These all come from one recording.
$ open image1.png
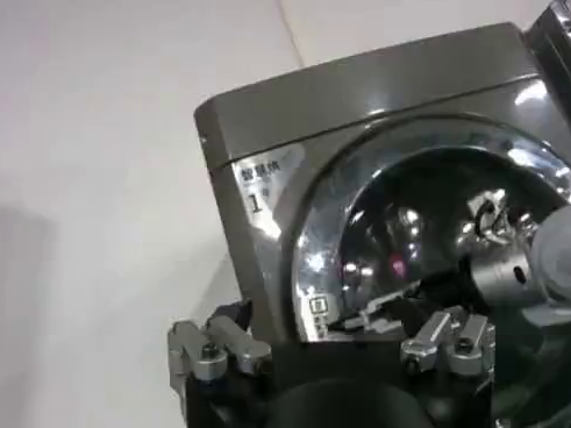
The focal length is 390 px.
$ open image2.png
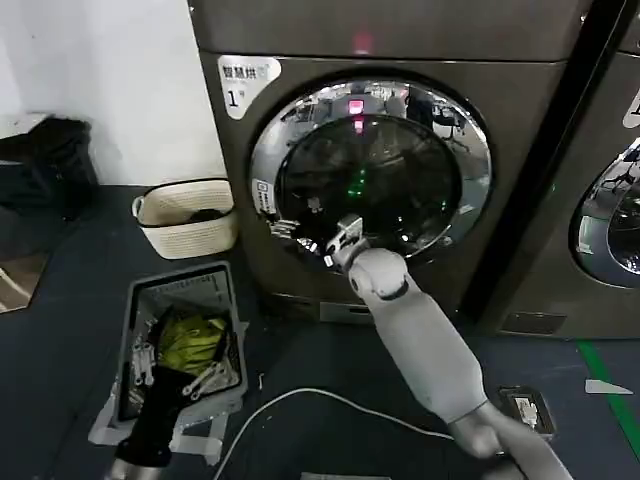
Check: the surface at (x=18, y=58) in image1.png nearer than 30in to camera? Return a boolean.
False
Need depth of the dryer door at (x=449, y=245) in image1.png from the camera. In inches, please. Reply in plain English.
Somewhere near 25.8in.
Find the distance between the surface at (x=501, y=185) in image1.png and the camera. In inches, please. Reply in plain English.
About 25.9in.
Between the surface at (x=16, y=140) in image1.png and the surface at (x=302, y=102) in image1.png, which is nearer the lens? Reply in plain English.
The surface at (x=302, y=102) in image1.png, I think.
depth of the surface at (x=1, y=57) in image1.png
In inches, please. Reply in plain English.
Somewhere near 72.3in.
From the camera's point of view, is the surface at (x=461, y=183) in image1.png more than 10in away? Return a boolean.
True
